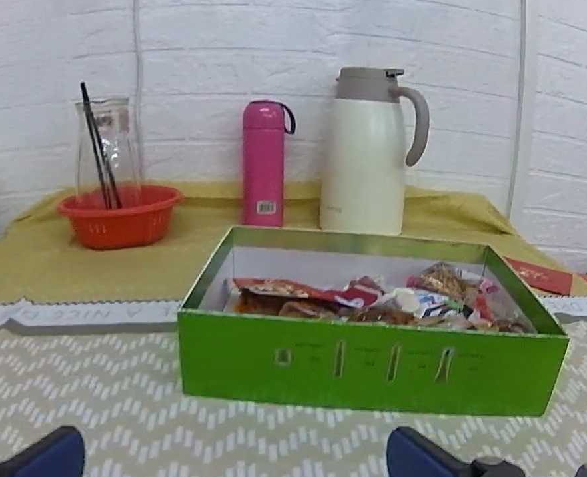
### please estimate depth for the point at (289, 118)
I need it in inches. Tell me briefly.
Around 30.9 in.

### Under 50 in from the camera, the point at (75, 276)?
yes

### Tell me which of the point at (273, 388) and the point at (173, 362) is more distant from the lens. Tell me briefly.
The point at (173, 362) sits farther back.

### Estimate the distance between the camera and the point at (39, 30). I need it in inches. Tell me briefly.
About 27.6 in.

### camera to the point at (178, 58) distance pls
I need it in inches. Tell me briefly.
The point at (178, 58) sits about 29.7 in away.

### How far does the point at (154, 27) lie from the point of view of this shot in inches? Tell me briefly.
It's about 28.9 in away.

